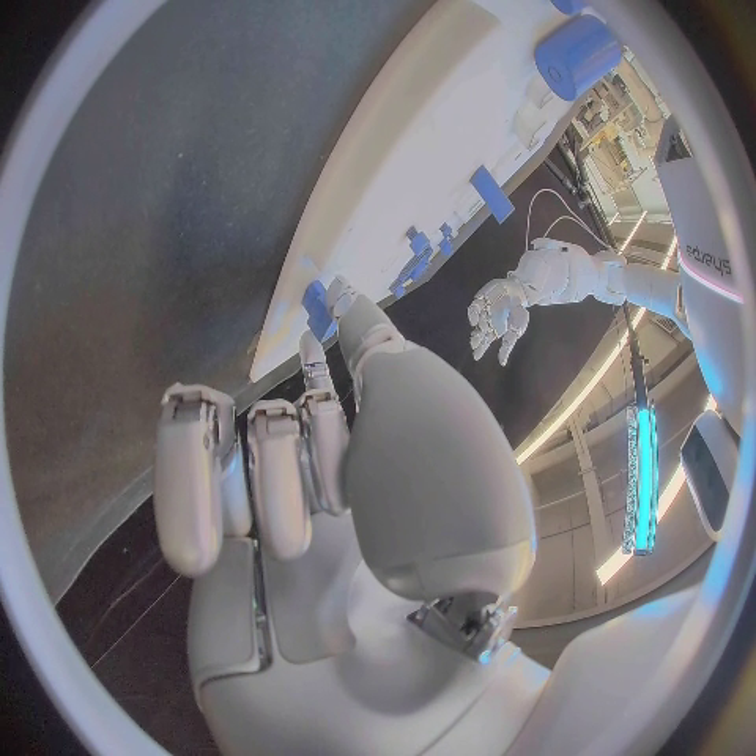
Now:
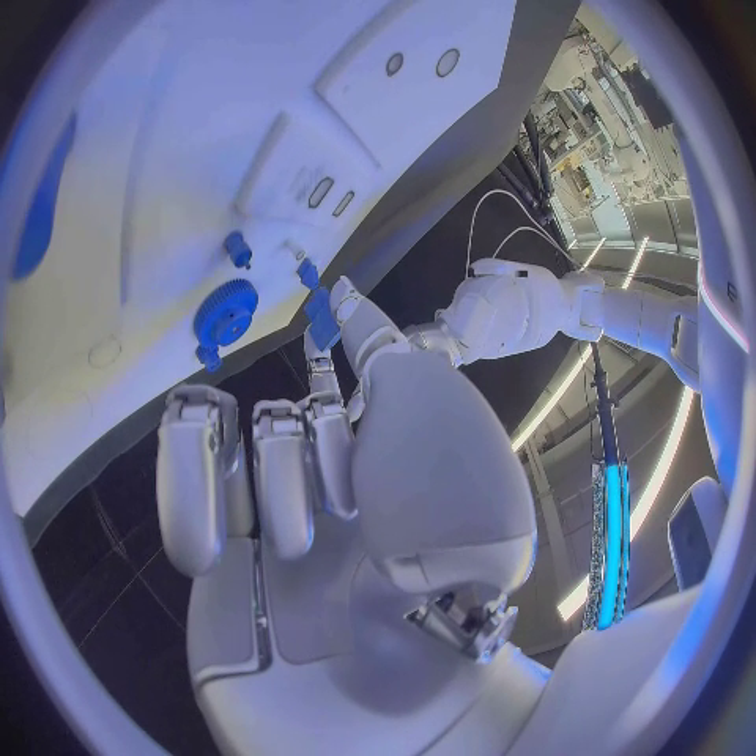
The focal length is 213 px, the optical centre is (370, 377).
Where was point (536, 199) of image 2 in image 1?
[574, 185]
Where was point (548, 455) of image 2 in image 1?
[592, 434]
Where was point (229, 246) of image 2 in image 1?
[439, 229]
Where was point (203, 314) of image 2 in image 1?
[413, 262]
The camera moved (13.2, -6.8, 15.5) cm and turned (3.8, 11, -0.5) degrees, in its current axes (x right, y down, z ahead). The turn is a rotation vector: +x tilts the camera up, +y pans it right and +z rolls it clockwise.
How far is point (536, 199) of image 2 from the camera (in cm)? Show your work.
In image 1: (574, 185)
Lens distortion: too large to triangulate
Depth by eye ~ 45.6 cm
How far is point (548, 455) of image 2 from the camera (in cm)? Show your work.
In image 1: (592, 434)
Lens distortion: too large to triangulate
Depth by eye ~ 233.7 cm
